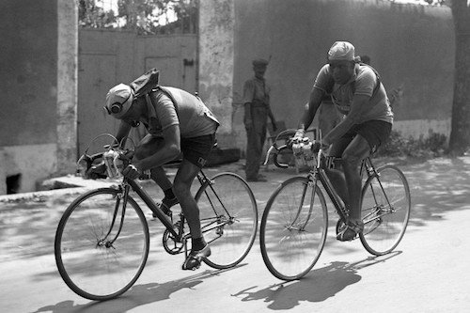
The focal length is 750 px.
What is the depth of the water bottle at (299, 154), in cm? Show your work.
Opposite edges: (299, 138), (303, 166)
Physical span ≈ 21.5 cm
Span in pixels = √((303 − 299)² + (166 − 138)²) = 28 px
Distance from the camera = focal length × physical span / span in pixels = 750 × 21.5 / 28 = 575.9 cm
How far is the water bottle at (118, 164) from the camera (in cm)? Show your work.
Opposite edges: (117, 153), (119, 176)
Physical span ≈ 16.4 cm
Span in pixels = √((119 − 117)² + (176 − 153)²) = 23 px
Distance from the camera = focal length × physical span / span in pixels = 750 × 16.4 / 23 = 534.8 cm
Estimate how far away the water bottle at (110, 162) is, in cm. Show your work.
Opposite edges: (108, 150), (111, 178)
Physical span ≈ 19.7 cm
Span in pixels = √((111 − 108)² + (178 − 150)²) = 28 px
Distance from the camera = focal length × physical span / span in pixels = 750 × 19.7 / 28 = 527.7 cm
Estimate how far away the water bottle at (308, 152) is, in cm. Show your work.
Opposite edges: (307, 137), (309, 167)
Physical span ≈ 23.0 cm
Span in pixels = √((309 − 307)² + (167 − 137)²) = 30 px
Distance from the camera = focal length × physical span / span in pixels = 750 × 23.0 / 30 = 575.0 cm
